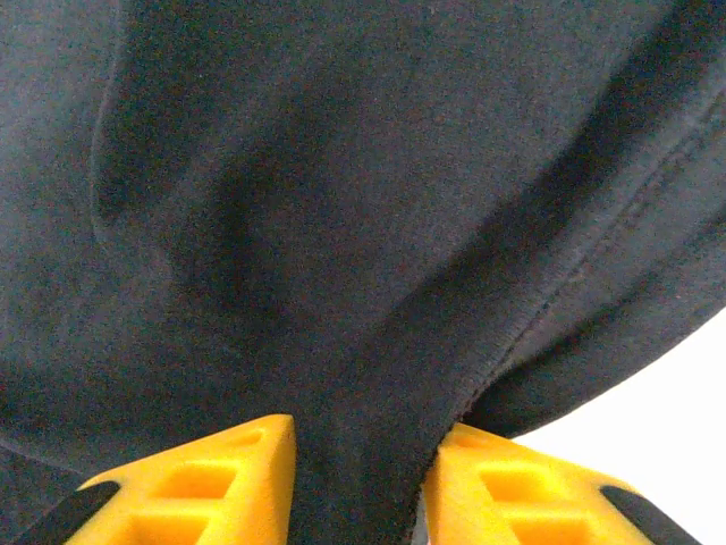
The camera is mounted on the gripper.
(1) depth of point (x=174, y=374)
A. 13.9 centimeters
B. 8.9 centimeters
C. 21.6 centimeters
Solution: A
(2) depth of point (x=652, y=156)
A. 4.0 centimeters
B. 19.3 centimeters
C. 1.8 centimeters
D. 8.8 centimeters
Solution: D
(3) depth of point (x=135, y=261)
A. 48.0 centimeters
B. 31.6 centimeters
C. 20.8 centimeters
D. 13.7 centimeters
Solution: D
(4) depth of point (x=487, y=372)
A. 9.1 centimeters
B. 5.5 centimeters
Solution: A
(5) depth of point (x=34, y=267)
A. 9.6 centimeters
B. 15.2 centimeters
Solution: B
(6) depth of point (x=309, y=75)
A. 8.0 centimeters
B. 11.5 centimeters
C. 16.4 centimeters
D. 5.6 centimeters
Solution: B
